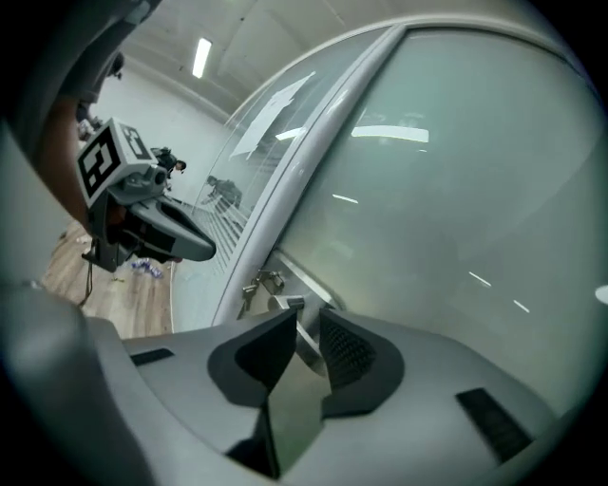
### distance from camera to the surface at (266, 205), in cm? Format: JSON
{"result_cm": 26.1}

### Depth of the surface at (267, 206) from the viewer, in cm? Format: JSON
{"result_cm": 25.9}

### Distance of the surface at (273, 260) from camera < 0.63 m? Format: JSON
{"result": true}

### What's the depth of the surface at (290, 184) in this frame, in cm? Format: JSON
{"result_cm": 25.5}

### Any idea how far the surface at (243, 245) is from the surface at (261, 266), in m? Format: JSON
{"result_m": 0.055}

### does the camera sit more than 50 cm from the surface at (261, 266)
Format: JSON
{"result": false}

